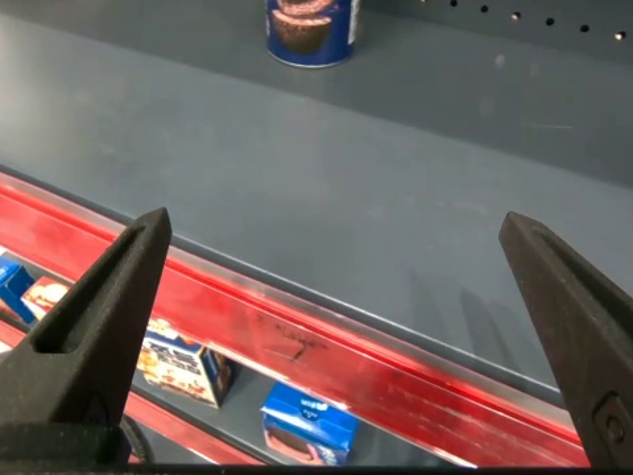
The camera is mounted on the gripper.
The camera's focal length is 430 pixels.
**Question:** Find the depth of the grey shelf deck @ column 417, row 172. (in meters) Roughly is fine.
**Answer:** I'd estimate 0.23 m.

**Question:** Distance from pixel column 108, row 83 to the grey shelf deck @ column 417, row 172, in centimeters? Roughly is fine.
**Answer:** Somewhere around 20 cm.

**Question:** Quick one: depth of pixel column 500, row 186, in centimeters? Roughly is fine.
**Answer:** Somewhere near 22 cm.

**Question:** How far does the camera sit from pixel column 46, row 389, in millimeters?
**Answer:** Approximately 67 mm.

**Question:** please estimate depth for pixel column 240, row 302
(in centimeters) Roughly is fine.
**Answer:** It's 19 cm away.

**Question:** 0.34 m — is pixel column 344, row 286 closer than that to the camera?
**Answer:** yes

